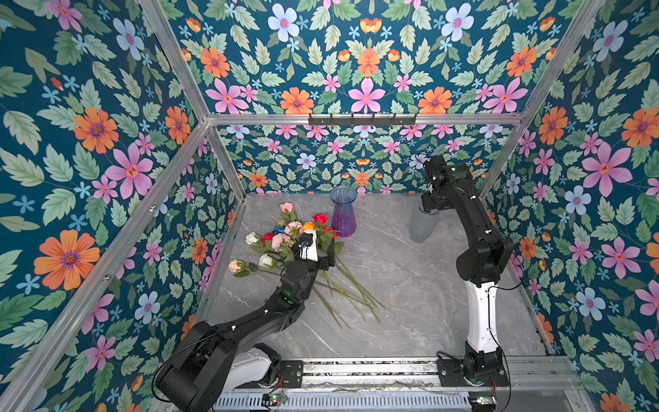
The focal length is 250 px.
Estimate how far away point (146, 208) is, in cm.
65.8
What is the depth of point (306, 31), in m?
0.73
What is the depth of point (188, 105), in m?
0.87
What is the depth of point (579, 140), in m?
0.74
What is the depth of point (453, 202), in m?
0.66
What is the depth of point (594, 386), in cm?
70.0
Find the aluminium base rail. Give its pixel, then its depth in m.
(363, 385), 0.735 m
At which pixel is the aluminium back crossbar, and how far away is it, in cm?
(365, 120), 93.8 cm
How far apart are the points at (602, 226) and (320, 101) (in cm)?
92.9
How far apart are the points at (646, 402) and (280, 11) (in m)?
1.34
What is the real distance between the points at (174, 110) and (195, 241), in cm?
44.7
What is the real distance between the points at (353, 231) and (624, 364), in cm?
85.5
